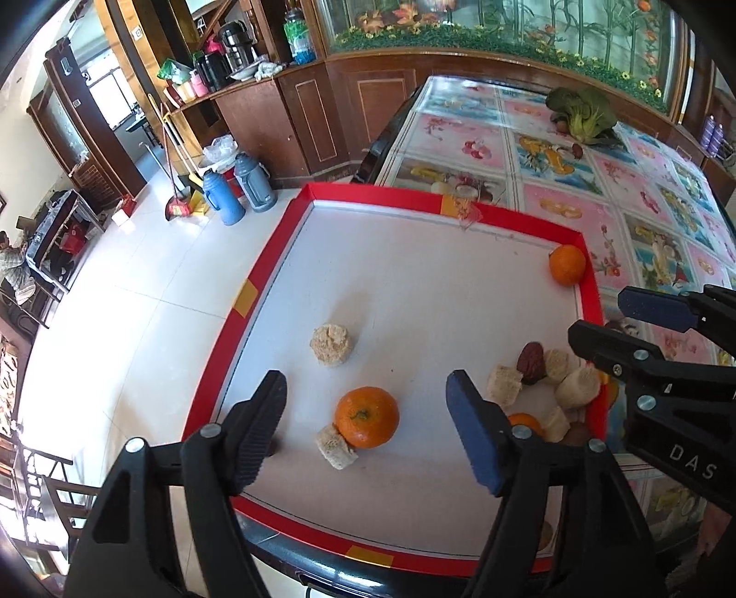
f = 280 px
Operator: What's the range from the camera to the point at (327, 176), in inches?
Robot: About 58 in.
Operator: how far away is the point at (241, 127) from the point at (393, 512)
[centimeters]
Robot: They're about 168 cm apart.
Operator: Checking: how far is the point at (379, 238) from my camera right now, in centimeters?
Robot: I'd say 23 cm.
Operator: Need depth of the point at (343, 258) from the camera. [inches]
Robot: The point at (343, 258) sits about 9 in away.
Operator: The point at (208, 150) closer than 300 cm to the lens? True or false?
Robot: true
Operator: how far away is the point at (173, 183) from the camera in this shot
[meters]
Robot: That's 1.62 m.
